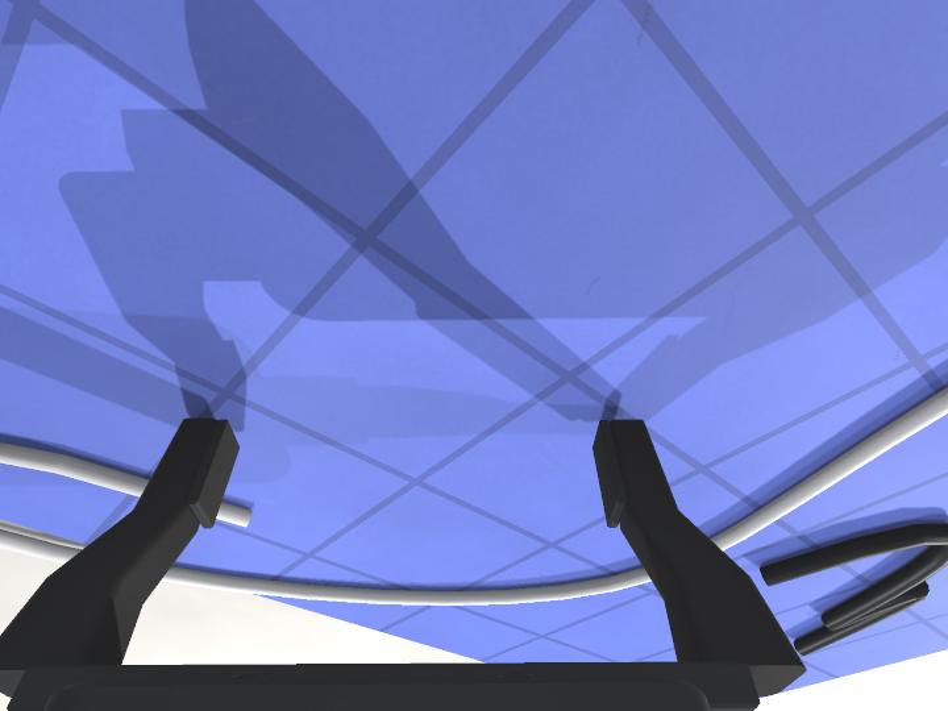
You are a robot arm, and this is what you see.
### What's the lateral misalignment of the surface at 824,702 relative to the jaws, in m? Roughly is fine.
right by 0.19 m

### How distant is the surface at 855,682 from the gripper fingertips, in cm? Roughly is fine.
~27 cm

